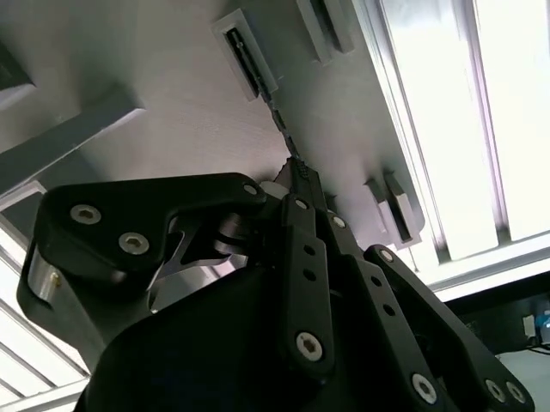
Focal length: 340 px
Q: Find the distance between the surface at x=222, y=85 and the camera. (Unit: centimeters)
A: 17.2 centimeters
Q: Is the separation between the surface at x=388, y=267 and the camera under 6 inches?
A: yes
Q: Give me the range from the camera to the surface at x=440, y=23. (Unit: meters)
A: 0.161 meters
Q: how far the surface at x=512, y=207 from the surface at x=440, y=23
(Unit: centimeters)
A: 12.3 centimeters
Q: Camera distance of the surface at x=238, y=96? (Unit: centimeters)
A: 17.4 centimeters
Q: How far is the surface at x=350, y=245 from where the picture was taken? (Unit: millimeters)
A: 118 millimeters
